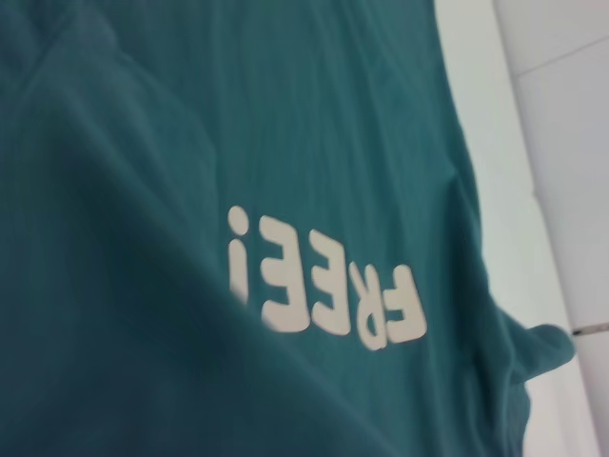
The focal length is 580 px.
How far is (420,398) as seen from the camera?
1.093 feet

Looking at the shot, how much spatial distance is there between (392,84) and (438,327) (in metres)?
0.183

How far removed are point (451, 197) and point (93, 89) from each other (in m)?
0.326

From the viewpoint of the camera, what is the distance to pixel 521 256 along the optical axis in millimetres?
648

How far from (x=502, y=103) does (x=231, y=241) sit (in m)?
0.645

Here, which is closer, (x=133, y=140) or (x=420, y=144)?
(x=133, y=140)

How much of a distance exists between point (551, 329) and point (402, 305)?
0.562ft

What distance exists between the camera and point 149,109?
22.1 cm

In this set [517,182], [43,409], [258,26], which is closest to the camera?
[43,409]

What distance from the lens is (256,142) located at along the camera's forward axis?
0.909 feet

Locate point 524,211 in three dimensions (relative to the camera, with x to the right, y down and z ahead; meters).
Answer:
(0.280, -0.026, 0.721)

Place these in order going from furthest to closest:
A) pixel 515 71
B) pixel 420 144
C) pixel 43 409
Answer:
pixel 515 71, pixel 420 144, pixel 43 409

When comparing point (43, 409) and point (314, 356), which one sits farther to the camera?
point (314, 356)

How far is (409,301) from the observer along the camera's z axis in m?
0.366

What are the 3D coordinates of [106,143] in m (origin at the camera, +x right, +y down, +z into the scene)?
(-0.062, -0.029, 0.189)

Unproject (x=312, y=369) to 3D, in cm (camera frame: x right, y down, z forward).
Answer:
(0.7, 6.2, 26.4)

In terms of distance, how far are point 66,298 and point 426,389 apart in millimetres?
237

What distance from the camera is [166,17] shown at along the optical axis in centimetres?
24.9

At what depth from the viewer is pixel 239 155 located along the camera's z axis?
0.861ft

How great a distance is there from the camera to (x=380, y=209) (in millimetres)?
372

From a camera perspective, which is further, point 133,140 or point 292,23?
point 292,23

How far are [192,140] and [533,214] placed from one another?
0.621 metres

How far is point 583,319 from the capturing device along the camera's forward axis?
0.758 meters
